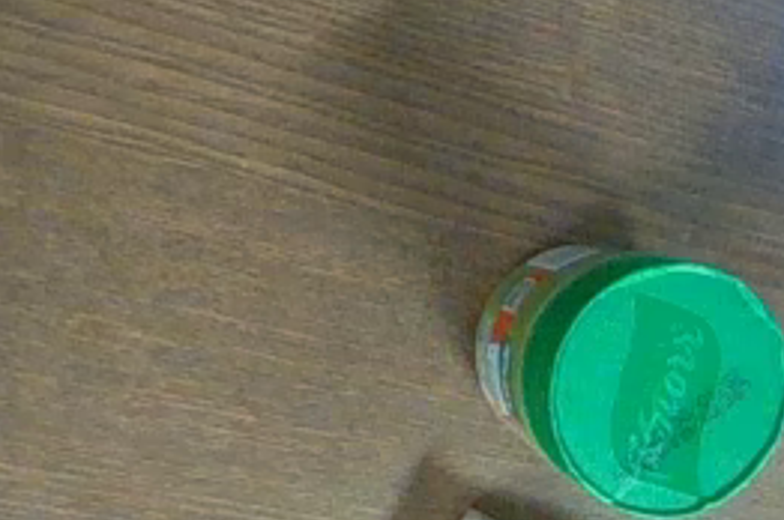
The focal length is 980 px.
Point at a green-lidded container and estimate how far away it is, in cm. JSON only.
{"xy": [629, 345], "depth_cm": 24.1}
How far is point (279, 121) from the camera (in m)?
0.30
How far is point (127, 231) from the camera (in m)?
0.30
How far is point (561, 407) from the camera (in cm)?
24.0
